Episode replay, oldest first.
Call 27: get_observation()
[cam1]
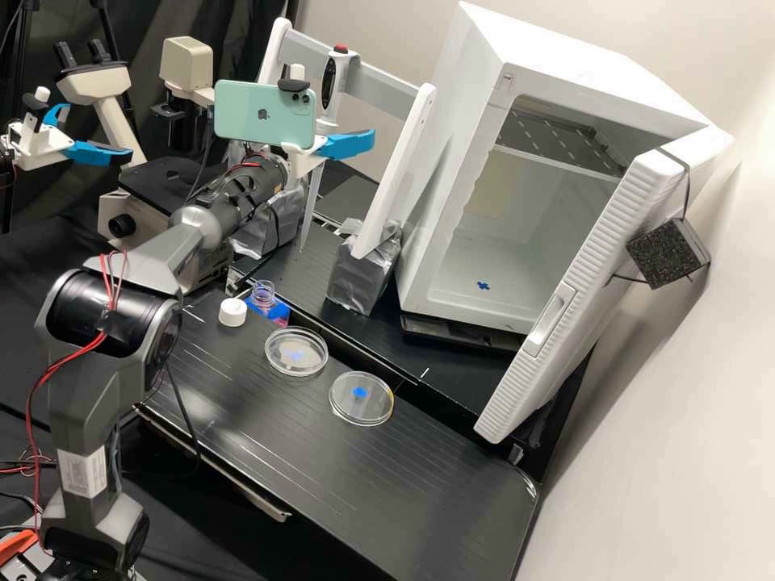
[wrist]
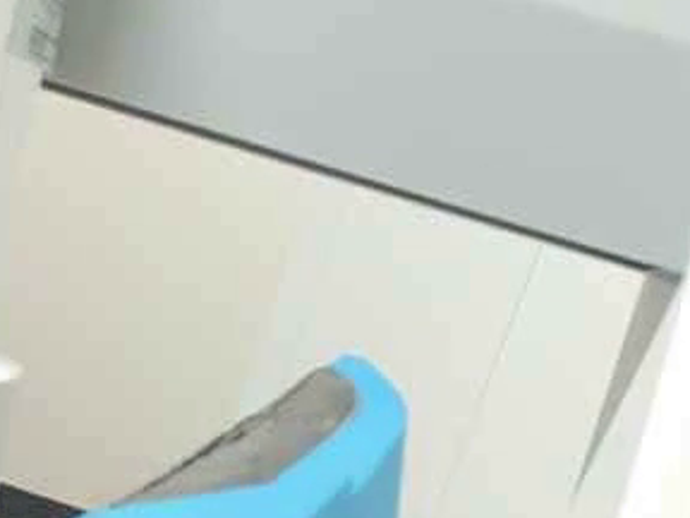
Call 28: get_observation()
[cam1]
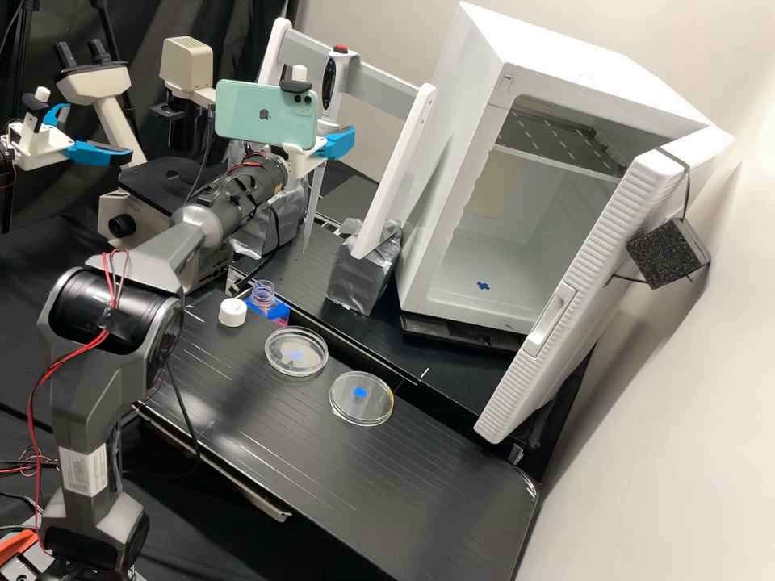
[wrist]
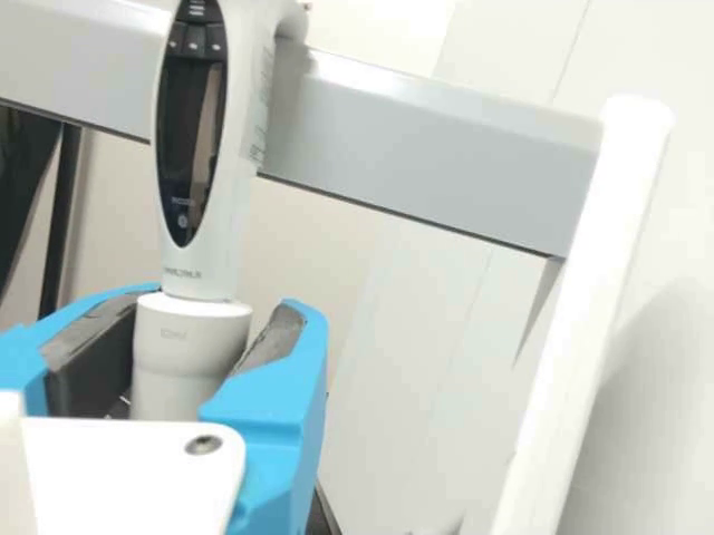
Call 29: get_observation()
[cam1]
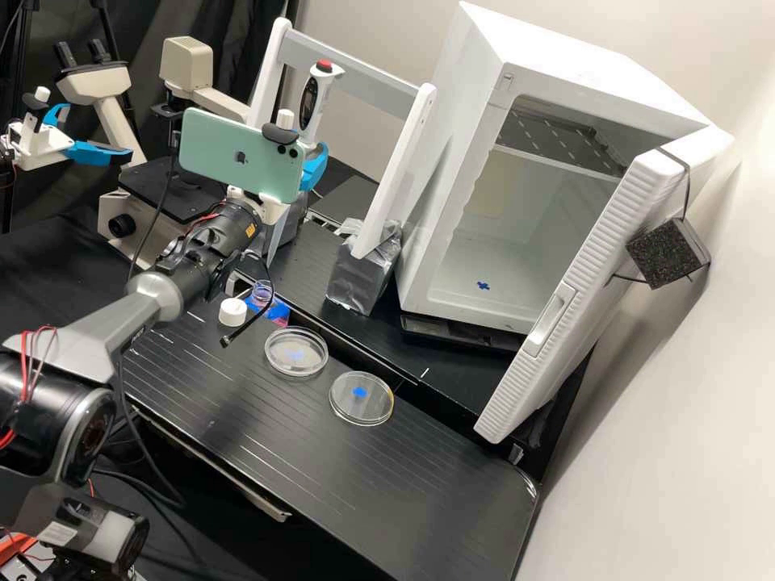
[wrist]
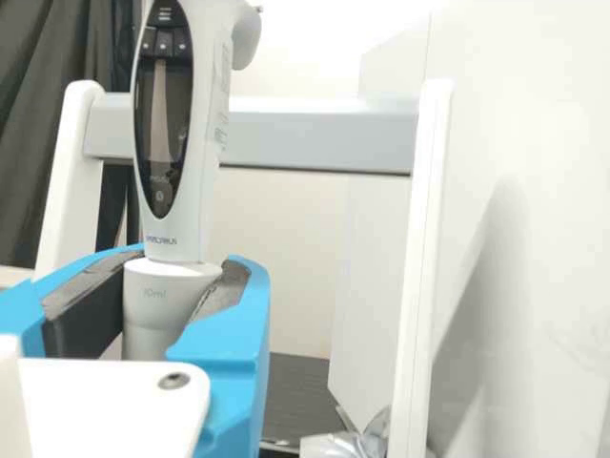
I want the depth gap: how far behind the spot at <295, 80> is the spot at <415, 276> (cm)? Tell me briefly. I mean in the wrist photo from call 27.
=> 19.0 centimeters behind.
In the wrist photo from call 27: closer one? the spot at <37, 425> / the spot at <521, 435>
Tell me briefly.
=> Going with the spot at <521, 435>.
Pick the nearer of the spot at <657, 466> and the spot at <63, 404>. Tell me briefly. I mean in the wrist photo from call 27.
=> the spot at <657, 466>
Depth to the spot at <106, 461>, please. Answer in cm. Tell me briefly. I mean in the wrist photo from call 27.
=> Depth: 100.3 centimeters.
